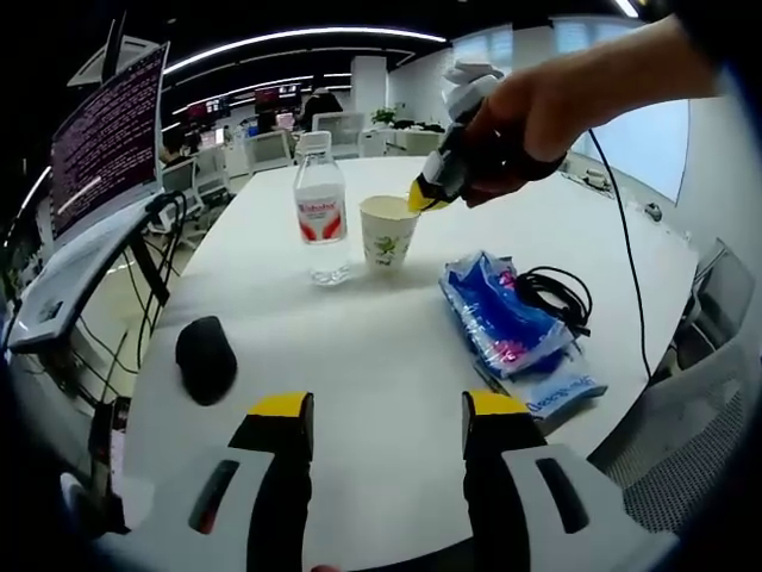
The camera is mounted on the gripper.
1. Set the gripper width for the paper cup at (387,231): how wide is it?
about 0.056 metres
